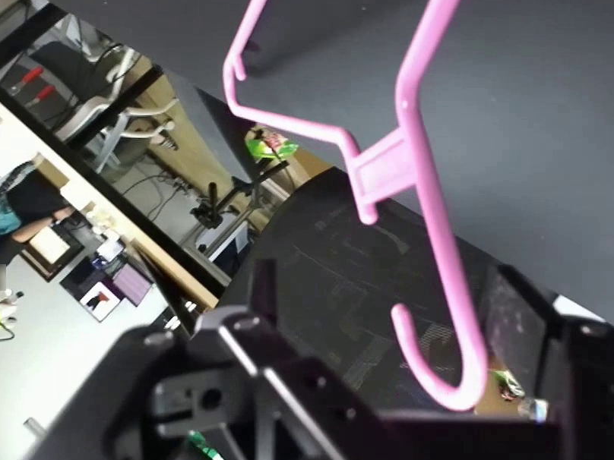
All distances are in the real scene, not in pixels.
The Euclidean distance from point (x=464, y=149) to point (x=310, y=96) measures 10.8 cm.
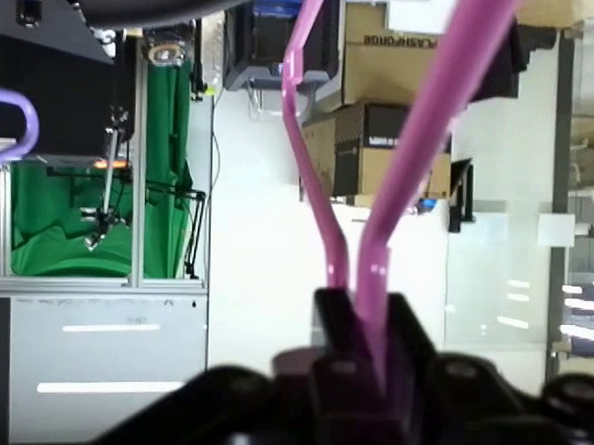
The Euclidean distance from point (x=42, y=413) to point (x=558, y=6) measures 388.5 cm.
